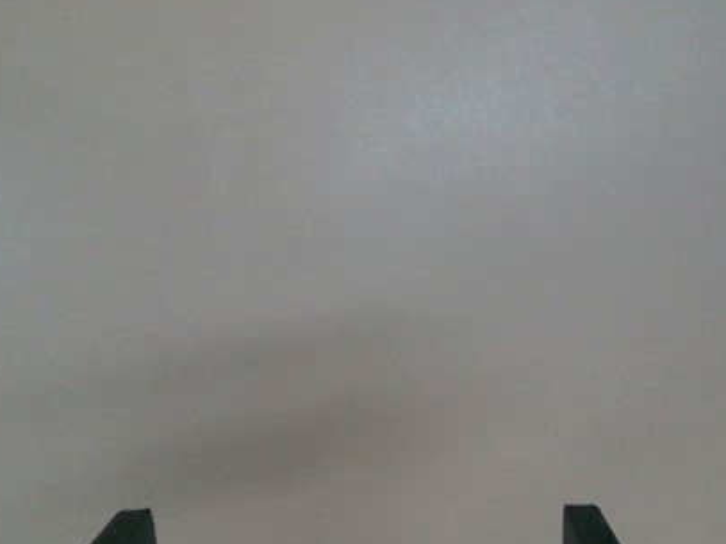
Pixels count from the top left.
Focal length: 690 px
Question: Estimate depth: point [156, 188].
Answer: Approximately 67.5 cm.

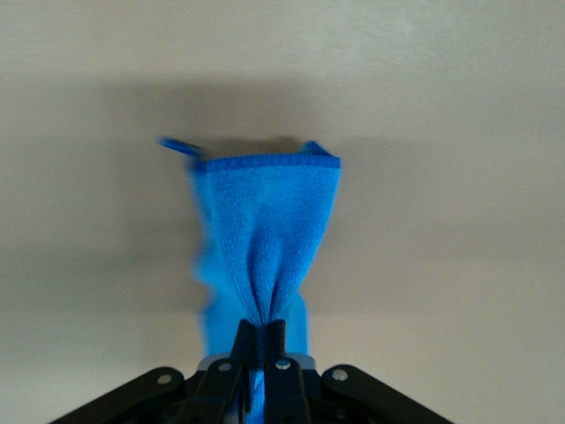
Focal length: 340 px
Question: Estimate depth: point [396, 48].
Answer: Approximately 21.4 cm.

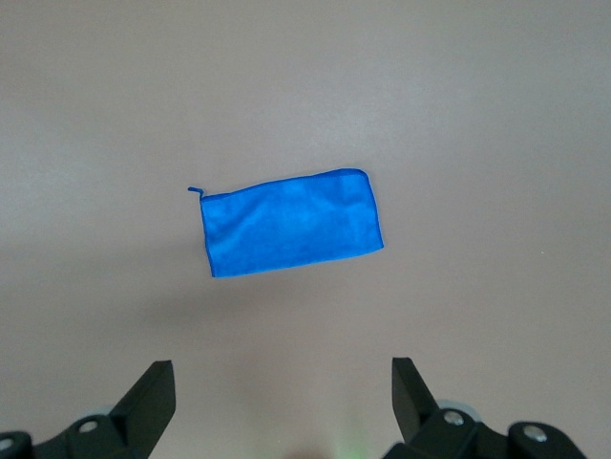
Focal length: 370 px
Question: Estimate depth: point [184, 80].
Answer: Approximately 60.5 cm.

